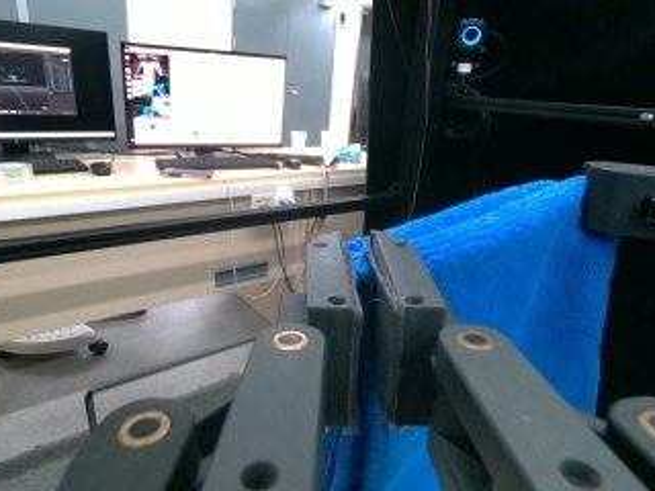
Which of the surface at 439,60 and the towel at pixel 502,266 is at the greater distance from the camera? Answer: surface at 439,60
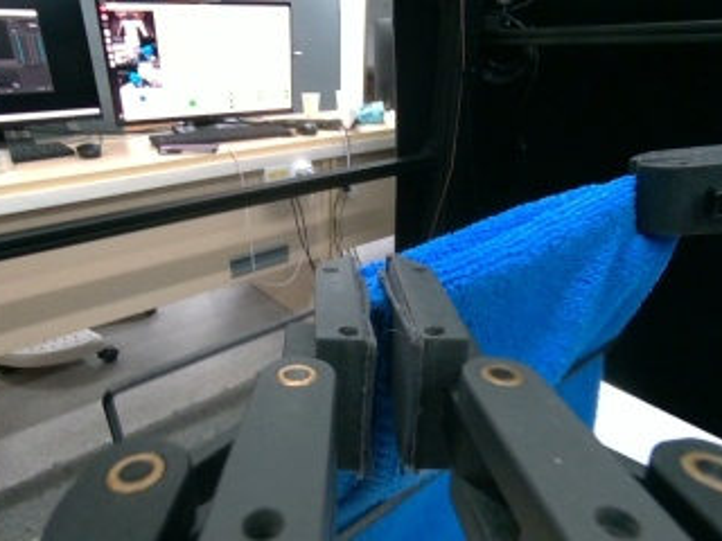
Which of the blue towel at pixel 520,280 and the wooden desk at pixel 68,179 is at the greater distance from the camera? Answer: wooden desk
